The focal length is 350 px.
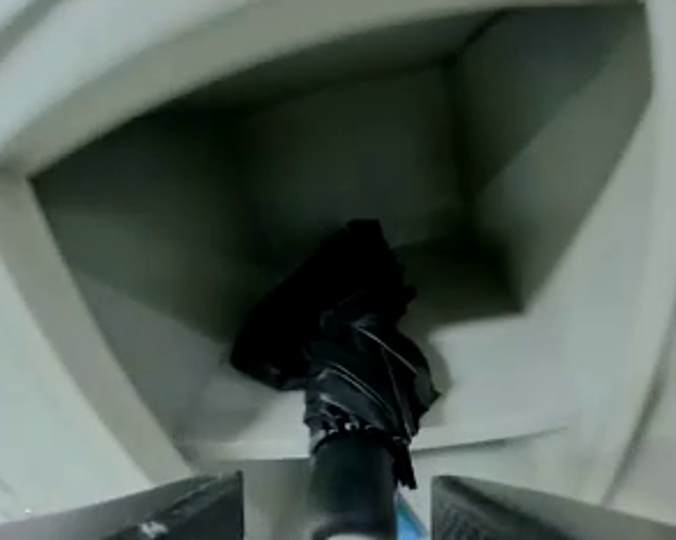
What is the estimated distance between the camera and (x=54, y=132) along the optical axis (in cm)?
11.4

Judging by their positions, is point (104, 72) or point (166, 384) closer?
point (104, 72)

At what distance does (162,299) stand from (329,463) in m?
0.176

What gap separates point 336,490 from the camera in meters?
0.135

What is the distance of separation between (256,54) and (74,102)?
71 millimetres

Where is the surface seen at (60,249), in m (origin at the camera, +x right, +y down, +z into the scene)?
(-0.155, -0.015, 0.162)

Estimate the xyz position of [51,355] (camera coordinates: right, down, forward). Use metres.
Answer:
(-0.150, 0.042, 0.145)

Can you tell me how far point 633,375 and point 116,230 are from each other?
315 millimetres

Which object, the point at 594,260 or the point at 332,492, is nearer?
the point at 332,492

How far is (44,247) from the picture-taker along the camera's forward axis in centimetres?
14.3

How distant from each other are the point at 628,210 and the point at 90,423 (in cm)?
30.0

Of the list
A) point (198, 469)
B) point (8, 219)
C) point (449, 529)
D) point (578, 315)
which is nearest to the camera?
point (449, 529)

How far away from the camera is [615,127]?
12.5cm

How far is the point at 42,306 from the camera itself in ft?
0.463

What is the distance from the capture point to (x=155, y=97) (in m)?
0.115

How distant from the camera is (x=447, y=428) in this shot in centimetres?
20.5

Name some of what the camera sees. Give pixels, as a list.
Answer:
- folded black umbrella (334, 322)

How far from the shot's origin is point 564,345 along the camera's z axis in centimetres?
20.6
